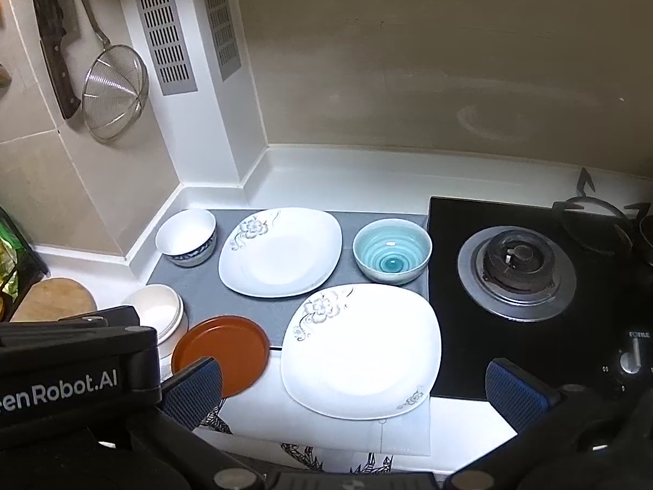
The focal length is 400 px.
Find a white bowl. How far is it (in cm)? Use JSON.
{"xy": [185, 237], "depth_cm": 66.8}
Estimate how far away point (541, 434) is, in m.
0.069
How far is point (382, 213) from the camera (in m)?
0.745
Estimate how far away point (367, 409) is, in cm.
49.5
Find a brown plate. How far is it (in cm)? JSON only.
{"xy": [237, 343], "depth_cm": 57.3}
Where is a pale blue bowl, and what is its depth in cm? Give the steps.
Location: (391, 250)
Edges: (352, 245), (429, 256)
Size in pixels = sqrt((429 - 352)^2 + (256 - 245)^2) = 78 px
True size ≈ 12.4 cm
Depth = focal length * true size / size in pixels = 400 * 12.4 / 78 = 63.6 cm
